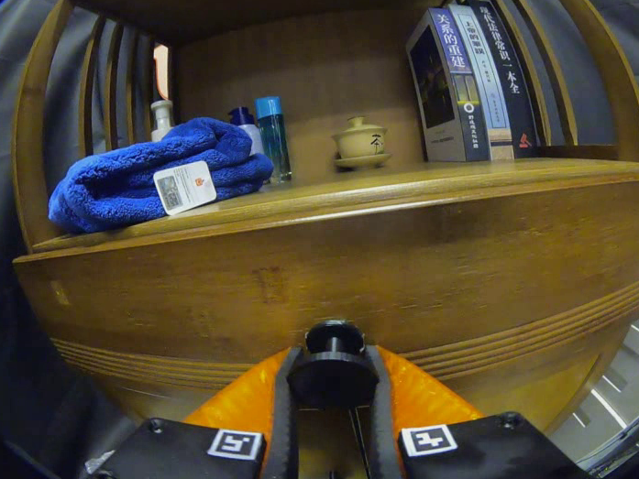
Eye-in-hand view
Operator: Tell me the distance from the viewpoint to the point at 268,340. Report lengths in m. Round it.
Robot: 0.15 metres
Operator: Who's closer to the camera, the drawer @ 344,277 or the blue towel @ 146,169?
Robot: The drawer
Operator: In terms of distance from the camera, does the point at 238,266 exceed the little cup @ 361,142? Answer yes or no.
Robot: No
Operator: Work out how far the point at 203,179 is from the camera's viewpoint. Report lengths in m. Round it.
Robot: 0.22 metres
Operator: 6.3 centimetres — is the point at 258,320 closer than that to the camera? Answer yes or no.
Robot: No
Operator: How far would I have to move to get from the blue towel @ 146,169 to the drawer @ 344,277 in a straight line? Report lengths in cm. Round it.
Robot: 16 centimetres
